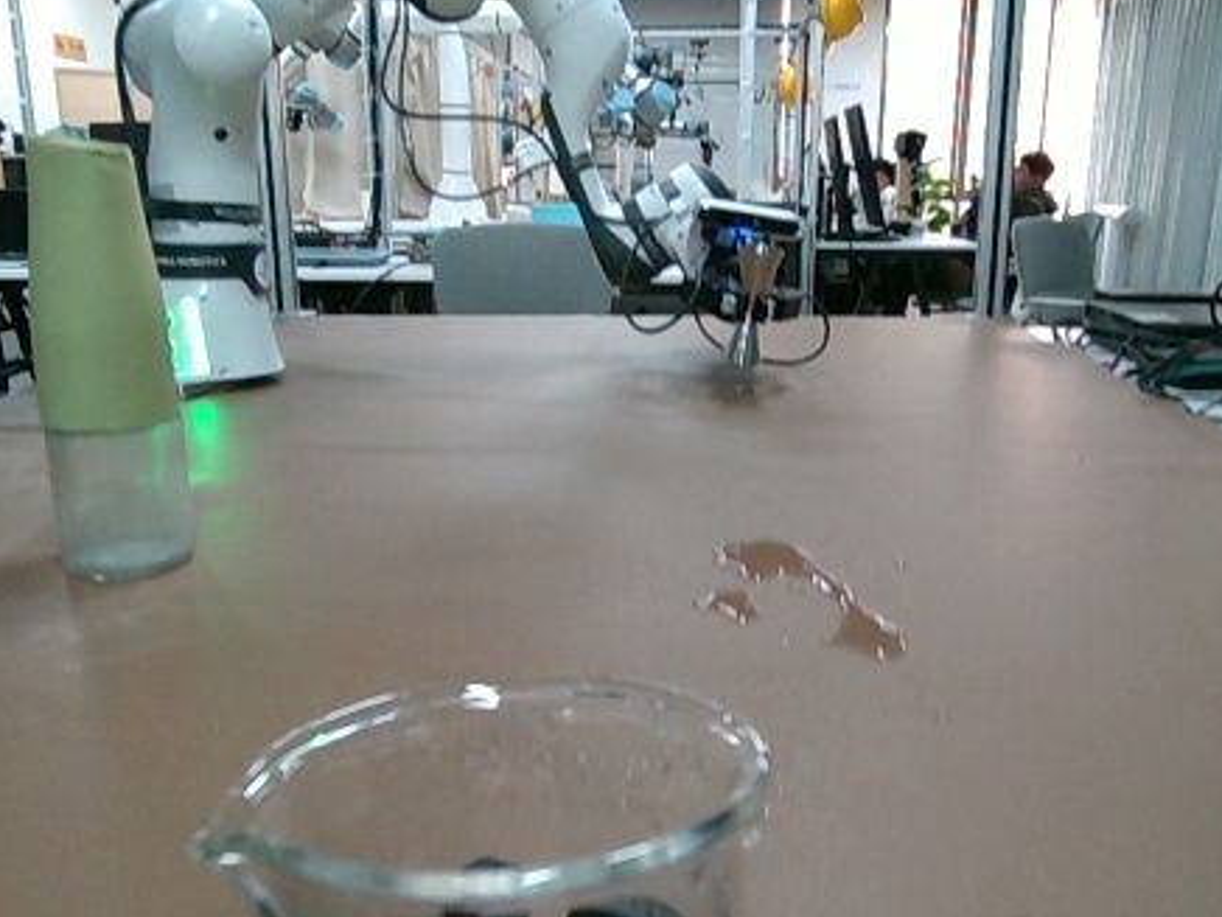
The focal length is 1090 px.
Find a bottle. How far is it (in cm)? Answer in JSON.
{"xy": [107, 360], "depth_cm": 56.7}
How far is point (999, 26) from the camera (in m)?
1.64
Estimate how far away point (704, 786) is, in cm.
13.0
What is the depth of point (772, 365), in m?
1.30
